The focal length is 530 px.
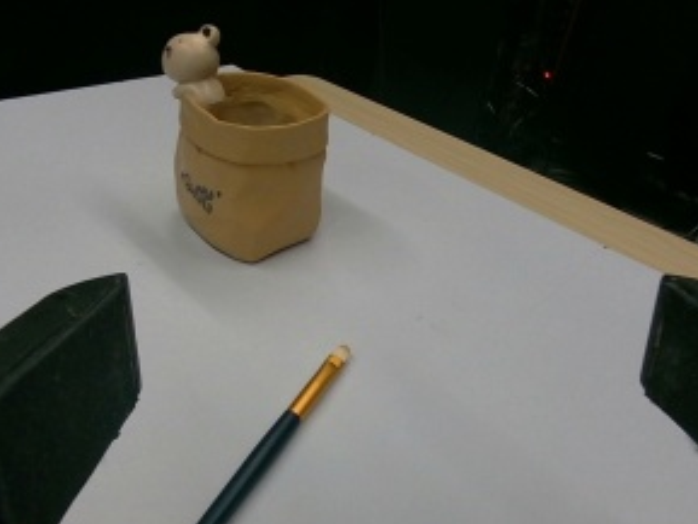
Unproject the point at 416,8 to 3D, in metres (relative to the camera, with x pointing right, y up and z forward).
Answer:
(0.173, 0.650, 1.338)

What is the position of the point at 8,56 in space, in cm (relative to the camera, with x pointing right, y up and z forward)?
(-49.5, 29.9, 75.3)

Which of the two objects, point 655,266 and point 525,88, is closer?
point 655,266

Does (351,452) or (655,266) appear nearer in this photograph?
(351,452)

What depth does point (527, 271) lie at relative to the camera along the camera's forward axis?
29.5cm

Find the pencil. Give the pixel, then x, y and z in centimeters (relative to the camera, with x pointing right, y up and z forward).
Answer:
(271, 447), at (-2.7, -6.5, 18.3)

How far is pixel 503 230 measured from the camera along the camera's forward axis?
1.076ft

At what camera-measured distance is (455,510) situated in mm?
177

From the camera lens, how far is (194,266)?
26.9 centimetres

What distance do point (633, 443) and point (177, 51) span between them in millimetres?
258

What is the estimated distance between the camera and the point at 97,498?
0.552ft

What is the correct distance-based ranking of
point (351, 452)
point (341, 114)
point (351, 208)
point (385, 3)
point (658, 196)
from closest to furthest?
point (351, 452) < point (351, 208) < point (341, 114) < point (385, 3) < point (658, 196)

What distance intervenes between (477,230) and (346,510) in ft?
0.653

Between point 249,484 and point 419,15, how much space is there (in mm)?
1389

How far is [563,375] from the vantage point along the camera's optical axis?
0.233 m

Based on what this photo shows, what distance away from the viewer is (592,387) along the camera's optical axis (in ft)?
0.753

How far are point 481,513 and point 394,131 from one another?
14.71 inches

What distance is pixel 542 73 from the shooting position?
1.777 meters
